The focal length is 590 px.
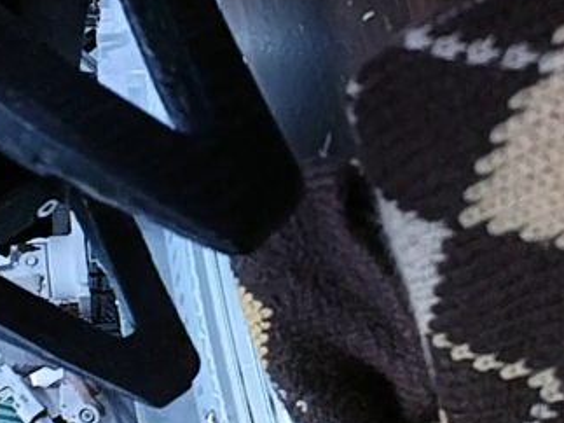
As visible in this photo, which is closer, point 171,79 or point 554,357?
point 554,357

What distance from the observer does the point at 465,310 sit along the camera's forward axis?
2.54 inches

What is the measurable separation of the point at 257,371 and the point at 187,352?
7.9 centimetres

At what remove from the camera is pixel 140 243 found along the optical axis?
0.138m

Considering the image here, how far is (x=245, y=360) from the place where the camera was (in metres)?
0.212

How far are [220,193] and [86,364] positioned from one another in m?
0.064

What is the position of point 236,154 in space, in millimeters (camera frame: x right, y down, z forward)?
(-6, -7, 78)

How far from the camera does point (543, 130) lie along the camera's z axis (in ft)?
0.172

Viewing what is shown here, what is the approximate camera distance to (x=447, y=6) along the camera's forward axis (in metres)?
0.090

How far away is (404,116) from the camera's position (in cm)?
6.4

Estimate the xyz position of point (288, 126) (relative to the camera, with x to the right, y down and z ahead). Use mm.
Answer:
(2, -22, 157)

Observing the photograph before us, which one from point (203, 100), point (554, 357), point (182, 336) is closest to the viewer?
point (554, 357)

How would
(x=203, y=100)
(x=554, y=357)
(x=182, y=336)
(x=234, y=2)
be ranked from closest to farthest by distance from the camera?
(x=554, y=357), (x=203, y=100), (x=182, y=336), (x=234, y=2)

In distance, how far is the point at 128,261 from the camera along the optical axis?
0.134 meters

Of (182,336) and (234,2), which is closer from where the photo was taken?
(182,336)

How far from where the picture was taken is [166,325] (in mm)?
128

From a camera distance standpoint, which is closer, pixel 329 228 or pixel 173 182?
pixel 173 182

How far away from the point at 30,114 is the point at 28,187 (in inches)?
3.00

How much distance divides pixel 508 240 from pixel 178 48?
0.173 feet

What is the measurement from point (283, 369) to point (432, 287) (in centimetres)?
3.9

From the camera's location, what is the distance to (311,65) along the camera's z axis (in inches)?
5.51

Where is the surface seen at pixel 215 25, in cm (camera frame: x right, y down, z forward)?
(-1.0, -2.7, 8.4)
